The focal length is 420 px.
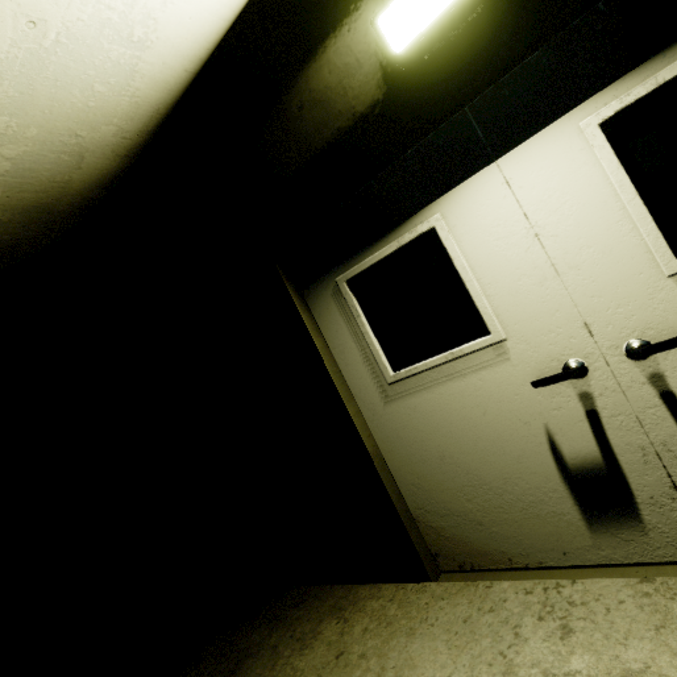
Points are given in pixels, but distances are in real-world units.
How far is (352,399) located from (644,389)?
1.65 m

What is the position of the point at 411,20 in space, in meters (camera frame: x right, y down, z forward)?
(0.34, -1.47, 1.88)

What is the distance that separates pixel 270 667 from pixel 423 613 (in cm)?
109

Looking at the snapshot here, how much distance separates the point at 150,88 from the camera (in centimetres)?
234

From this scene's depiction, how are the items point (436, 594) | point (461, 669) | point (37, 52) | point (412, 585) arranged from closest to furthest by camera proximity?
point (37, 52) < point (461, 669) < point (436, 594) < point (412, 585)

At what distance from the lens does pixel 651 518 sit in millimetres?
2194

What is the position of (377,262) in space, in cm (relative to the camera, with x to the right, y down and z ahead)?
(24, -49, 265)

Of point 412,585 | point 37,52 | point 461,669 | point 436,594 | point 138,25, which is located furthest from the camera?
point 412,585

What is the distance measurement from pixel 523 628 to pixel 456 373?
130 centimetres

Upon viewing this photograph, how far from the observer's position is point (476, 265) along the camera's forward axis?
7.60 ft

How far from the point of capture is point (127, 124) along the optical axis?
2.51 meters

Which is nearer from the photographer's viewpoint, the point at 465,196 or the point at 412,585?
the point at 465,196

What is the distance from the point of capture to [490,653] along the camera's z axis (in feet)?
7.11

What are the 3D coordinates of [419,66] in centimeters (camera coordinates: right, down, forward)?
(41, -139, 209)

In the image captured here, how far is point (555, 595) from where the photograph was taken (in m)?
2.32

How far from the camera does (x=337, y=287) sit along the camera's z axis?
2.84m

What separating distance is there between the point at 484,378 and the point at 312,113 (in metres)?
1.87

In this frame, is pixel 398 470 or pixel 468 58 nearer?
pixel 468 58

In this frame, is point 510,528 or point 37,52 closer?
point 37,52

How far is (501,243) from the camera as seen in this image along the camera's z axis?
2218 mm

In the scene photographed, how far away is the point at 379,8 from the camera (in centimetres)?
211

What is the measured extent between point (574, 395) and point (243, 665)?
2812mm

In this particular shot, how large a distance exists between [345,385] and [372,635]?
1524mm
